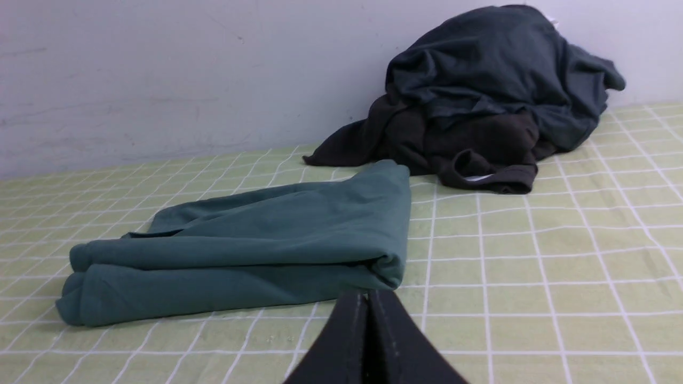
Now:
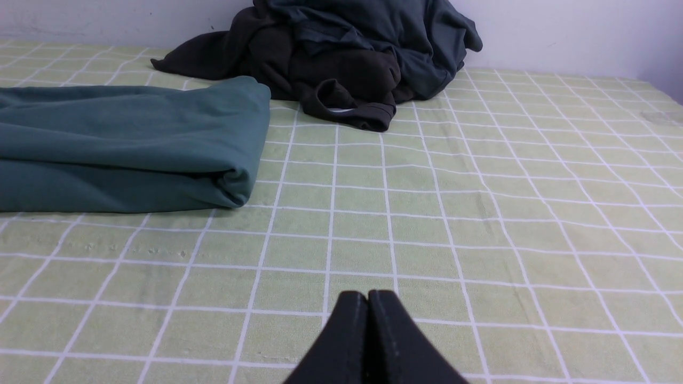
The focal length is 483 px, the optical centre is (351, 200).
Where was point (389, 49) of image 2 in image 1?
[523, 109]
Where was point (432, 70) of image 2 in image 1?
[572, 121]
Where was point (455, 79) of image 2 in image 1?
[600, 124]
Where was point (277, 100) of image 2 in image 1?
[415, 176]
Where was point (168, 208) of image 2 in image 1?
[332, 296]
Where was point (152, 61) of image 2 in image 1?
[304, 157]
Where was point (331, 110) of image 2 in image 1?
[469, 179]
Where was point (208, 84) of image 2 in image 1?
[352, 172]
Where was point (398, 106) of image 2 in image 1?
[539, 164]
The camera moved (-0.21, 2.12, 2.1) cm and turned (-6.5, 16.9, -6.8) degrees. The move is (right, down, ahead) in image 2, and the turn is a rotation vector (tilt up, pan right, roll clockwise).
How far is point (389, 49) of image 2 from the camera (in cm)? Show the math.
In image 1: (523, 109)
Lens distortion: small
Corrected for the turn = (523, 109) rotated by (6.5, -16.9, 6.8) degrees = (389, 70)
Parallax in y = 70 − 49 = 21 px
Pixels from centre = 70 − 200 = -130 px
Depth = (focal length × move down − pixels from centre × move ahead) / parallax = (483 × 2.12 − (-130) × 2.1) / 21 = (1023.96 − (-273)) / 21 = 1296.96 / 21 = 61.8 cm
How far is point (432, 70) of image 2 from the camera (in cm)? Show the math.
In image 1: (572, 121)
Lens distortion: small
Corrected for the turn = (572, 121) rotated by (6.5, -16.9, 6.8) degrees = (429, 90)
Parallax in y = 90 − 70 = 20 px
Pixels from centre = 90 − 200 = -110 px
Depth = (focal length × move down − pixels from centre × move ahead) / parallax = (483 × 2.12 − (-110) × 2.1) / 20 = (1023.96 − (-231)) / 20 = 1254.96 / 20 = 62.7 cm
